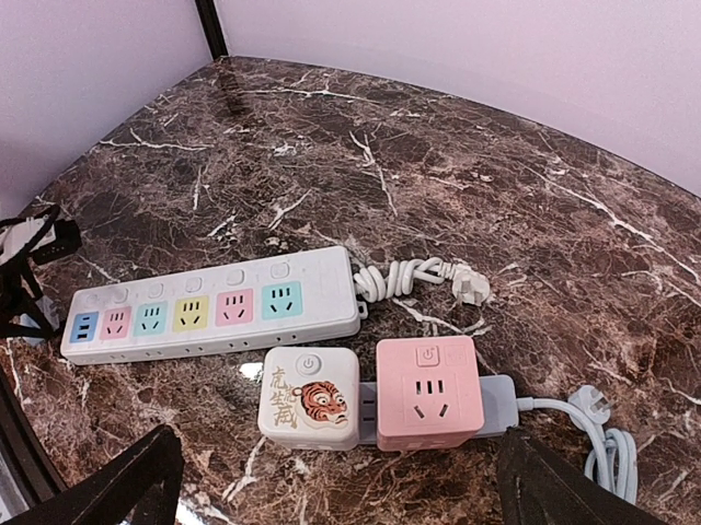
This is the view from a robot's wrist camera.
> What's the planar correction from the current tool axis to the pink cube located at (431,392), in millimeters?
right: 50 / down: 63
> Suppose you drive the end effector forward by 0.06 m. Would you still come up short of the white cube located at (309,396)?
Yes.
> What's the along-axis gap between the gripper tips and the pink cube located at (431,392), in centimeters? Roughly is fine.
9
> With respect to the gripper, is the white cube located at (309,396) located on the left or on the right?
left
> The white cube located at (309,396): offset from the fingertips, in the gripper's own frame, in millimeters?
left: 18 / down: 68 / forward: 89
